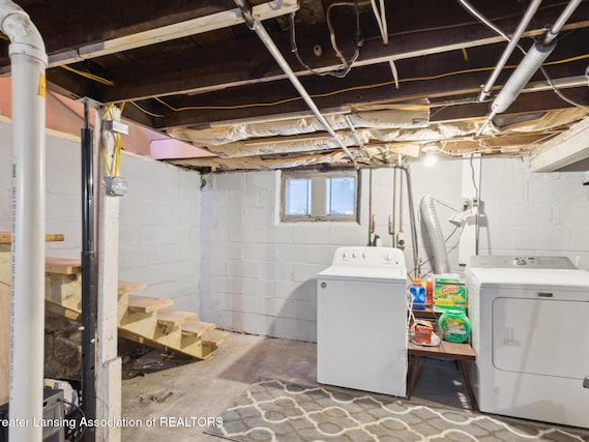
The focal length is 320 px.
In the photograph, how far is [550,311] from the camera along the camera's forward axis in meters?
2.11

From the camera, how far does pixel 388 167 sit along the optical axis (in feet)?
10.8

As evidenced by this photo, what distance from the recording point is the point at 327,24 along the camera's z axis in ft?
4.01

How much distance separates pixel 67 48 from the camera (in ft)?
4.14

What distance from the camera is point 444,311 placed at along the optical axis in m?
2.69

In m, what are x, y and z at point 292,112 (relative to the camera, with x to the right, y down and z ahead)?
(-0.01, -0.62, 1.86)

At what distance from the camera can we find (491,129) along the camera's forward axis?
2149mm

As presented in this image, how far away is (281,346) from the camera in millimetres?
3404

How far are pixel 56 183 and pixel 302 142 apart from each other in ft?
5.96

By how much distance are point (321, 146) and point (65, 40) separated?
1.69 meters

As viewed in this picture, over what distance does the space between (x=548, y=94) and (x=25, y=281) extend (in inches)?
99.6

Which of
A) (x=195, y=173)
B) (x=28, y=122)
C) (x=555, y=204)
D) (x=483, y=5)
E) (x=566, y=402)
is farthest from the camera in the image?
(x=195, y=173)

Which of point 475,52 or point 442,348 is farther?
point 442,348

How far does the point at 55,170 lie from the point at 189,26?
72.5 inches

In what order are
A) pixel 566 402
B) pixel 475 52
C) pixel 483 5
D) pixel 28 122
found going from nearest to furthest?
pixel 28 122 < pixel 483 5 < pixel 475 52 < pixel 566 402

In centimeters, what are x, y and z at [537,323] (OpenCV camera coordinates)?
(157, 66, 214)

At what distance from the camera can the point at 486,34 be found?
1.17 m

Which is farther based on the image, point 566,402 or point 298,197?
point 298,197

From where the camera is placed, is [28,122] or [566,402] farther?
[566,402]

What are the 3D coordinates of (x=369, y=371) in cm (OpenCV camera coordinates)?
(56, 113, 246)

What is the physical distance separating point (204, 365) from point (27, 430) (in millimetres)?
2098

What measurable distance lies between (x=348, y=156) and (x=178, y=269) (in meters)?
2.15

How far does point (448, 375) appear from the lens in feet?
9.23
